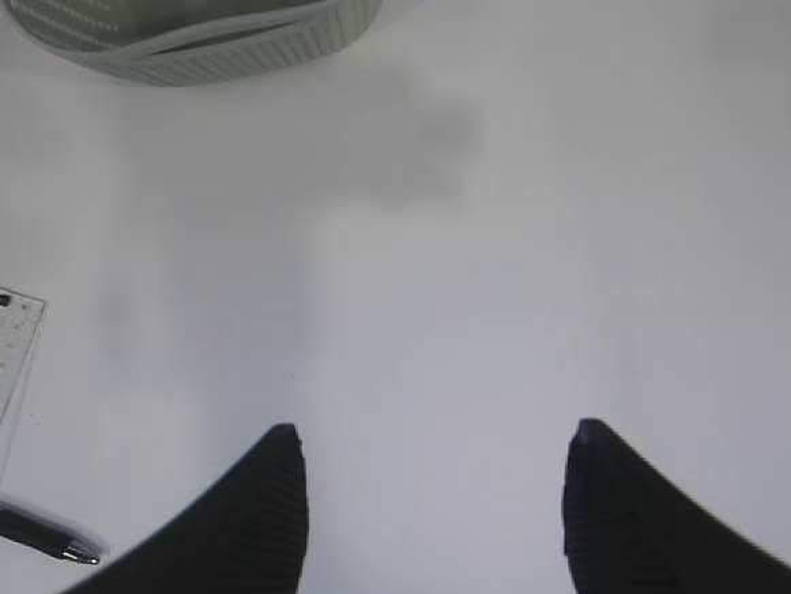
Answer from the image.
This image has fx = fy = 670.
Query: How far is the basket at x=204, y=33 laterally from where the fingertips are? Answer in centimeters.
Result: 7.5 cm to the left, more or less.
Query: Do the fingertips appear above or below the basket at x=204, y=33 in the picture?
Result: In the picture, the fingertips are below the basket at x=204, y=33.
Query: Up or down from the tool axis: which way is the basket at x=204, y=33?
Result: Move the gripper up.
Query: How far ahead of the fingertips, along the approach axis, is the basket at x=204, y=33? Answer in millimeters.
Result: Roughly 153 mm.
